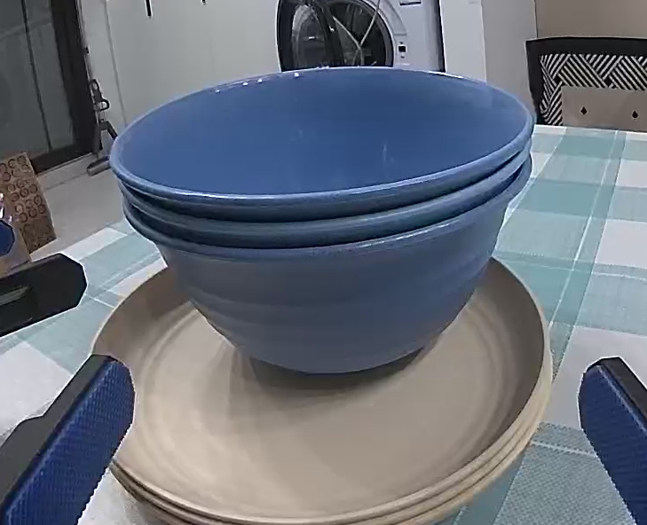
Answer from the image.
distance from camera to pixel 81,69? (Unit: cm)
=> The camera is 236.7 centimetres from pixel 81,69.
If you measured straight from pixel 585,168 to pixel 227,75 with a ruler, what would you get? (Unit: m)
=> Around 1.848 metres.
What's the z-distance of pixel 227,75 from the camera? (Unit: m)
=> Roughly 2.071 metres from the viewpoint.
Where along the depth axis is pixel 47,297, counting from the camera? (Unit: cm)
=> It's about 16.5 centimetres away.
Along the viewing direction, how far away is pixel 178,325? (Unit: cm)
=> Depth: 27.7 centimetres.
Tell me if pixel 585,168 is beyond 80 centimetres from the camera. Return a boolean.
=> false
